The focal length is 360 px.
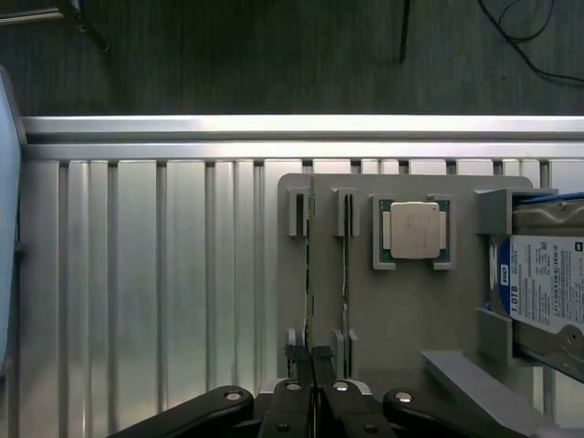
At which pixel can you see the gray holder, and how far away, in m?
[411, 310], 0.287 m

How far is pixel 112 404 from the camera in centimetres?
28.8

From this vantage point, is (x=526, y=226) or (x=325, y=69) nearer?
(x=526, y=226)

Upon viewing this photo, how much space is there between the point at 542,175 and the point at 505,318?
0.433 ft

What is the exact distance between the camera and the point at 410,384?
0.937 ft

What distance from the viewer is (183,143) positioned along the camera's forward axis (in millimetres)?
295

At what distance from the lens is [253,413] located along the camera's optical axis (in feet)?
0.328

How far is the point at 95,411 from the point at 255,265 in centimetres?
17.4

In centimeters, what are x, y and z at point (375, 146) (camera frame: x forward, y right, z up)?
(29.8, 7.0, 6.4)

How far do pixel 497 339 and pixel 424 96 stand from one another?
1.070 m

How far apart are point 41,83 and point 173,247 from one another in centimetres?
117.4

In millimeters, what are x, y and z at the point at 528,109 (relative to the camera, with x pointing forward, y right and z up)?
(1181, 790, 380)

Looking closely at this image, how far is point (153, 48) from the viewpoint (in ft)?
3.722

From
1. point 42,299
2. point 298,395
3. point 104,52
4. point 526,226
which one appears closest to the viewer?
point 298,395

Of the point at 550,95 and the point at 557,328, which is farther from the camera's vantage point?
the point at 550,95

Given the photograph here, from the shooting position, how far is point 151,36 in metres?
1.136

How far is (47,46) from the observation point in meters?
1.125

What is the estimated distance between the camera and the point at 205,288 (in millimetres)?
290
